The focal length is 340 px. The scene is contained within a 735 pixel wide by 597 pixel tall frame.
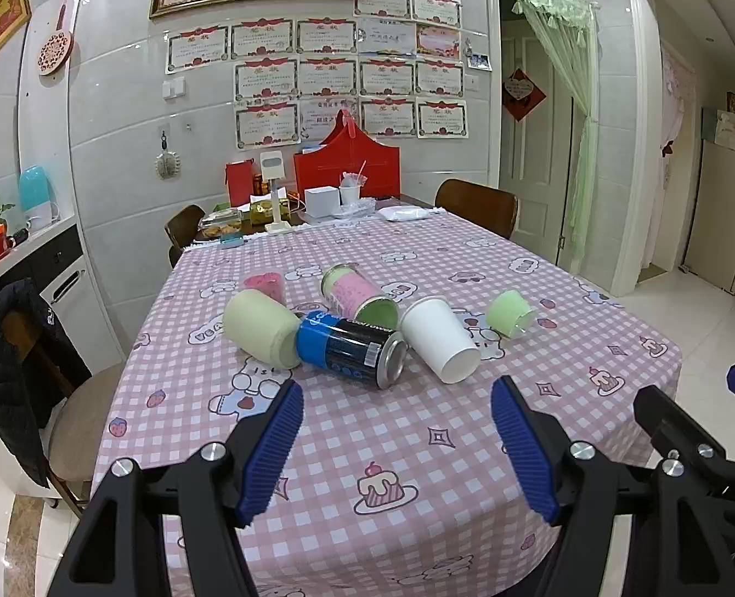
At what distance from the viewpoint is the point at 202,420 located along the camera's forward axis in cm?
32.4

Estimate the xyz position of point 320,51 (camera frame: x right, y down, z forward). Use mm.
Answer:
(-225, -1053, 1154)

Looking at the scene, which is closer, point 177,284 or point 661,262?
point 177,284

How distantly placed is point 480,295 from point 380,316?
8.49 inches

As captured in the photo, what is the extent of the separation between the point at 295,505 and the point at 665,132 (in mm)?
2837

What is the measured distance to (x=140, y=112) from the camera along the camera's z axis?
102.2cm

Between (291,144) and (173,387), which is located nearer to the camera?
(173,387)

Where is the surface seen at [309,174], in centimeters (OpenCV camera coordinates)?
(-22.8, -47.5, 122.4)

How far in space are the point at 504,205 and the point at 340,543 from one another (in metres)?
1.020

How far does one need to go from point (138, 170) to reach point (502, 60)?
8.272 ft

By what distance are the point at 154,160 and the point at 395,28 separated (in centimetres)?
121.3

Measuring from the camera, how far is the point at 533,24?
1277 mm

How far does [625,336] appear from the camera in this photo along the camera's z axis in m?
0.403

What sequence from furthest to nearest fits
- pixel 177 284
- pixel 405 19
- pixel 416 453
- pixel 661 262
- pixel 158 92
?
pixel 661 262, pixel 405 19, pixel 158 92, pixel 177 284, pixel 416 453

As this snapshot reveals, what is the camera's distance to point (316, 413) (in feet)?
1.107

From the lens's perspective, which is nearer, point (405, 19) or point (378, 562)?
point (378, 562)

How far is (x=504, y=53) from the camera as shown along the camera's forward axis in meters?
1.921

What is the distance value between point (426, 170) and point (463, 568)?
5.213ft

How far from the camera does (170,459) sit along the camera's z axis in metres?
0.272

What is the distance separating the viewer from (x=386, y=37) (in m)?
1.194

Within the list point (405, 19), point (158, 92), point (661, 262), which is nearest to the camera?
point (158, 92)

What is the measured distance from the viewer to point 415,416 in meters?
0.326

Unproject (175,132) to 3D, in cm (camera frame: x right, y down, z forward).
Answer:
(-82.0, -68.2, 112.4)
